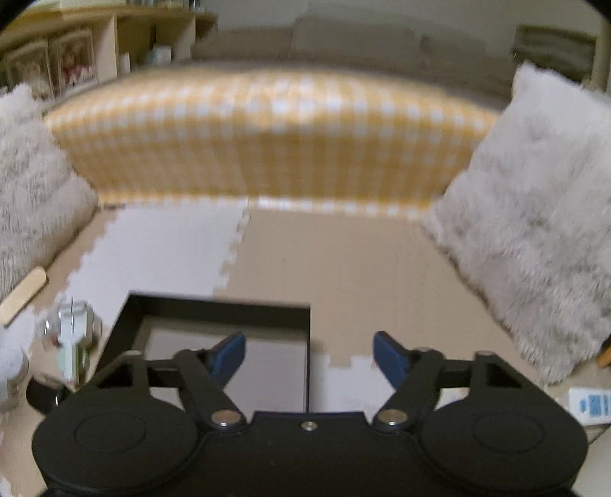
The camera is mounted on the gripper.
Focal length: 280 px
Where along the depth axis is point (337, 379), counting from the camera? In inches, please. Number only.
11.3
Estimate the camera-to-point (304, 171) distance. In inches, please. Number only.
17.9
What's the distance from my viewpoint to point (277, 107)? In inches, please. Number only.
14.5
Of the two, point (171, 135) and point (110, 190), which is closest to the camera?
point (171, 135)
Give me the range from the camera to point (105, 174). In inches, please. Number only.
18.1
